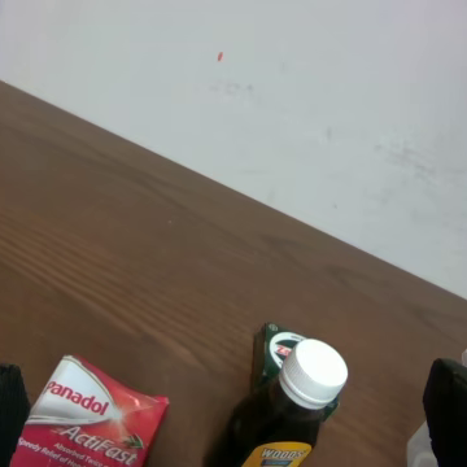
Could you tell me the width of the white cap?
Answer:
Best guess: 3 cm.
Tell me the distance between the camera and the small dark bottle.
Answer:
The camera is 22 cm from the small dark bottle.
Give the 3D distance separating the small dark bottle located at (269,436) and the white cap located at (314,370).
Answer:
5 cm
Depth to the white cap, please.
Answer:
Depth: 20 cm.
